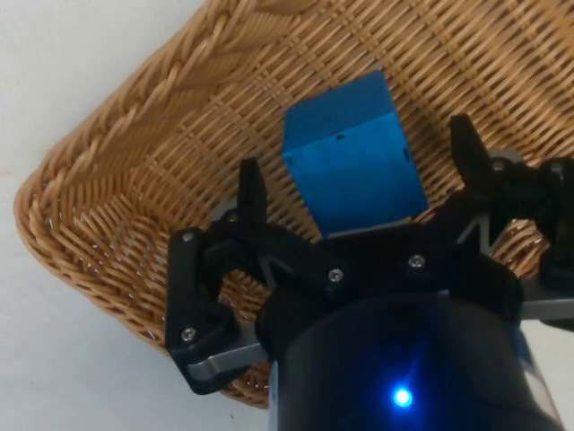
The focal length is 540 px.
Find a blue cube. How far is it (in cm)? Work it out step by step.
Location: (352, 158)
Edges: (293, 180), (406, 140)
Apparent span = √((406 - 293)² + (180 - 140)²) = 120 px
Physical span ≈ 4.9 cm
Distance = focal length × physical span / apparent span = 540 × 4.9 / 120 = 22.1 cm
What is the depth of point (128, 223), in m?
0.298
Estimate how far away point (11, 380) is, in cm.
41.8
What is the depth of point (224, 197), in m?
0.298
